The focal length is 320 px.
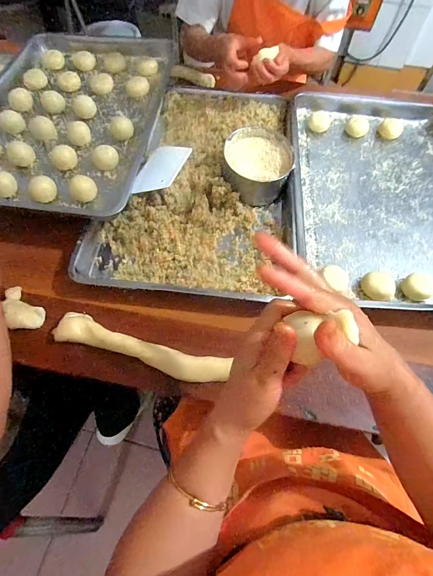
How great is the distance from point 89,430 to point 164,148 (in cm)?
88.5

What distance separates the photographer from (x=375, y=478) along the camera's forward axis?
0.437m

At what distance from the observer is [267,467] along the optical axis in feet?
1.475

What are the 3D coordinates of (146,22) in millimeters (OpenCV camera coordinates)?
(-337, -1279, 1536)

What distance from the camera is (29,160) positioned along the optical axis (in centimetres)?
64.0

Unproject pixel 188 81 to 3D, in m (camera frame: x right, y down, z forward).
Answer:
(-0.076, -0.560, 0.863)

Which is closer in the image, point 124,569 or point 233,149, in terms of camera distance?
point 124,569

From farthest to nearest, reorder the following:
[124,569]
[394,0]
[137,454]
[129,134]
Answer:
[394,0]
[137,454]
[129,134]
[124,569]

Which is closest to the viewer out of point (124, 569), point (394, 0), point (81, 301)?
point (124, 569)

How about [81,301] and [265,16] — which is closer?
[81,301]

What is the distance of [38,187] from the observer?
58.9 cm

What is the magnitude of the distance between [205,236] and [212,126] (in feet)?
0.950

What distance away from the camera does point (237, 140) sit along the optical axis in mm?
641

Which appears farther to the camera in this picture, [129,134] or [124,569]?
[129,134]

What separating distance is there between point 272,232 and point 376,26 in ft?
6.870

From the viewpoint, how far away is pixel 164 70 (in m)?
0.822

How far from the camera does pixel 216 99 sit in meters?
0.787

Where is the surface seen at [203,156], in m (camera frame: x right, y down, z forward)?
(-0.028, -0.284, 0.686)

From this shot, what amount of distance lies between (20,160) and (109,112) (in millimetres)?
237

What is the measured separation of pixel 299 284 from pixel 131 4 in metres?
1.853

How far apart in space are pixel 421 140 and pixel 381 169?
167mm

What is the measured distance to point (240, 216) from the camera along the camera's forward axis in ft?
2.112

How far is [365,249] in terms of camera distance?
620 mm
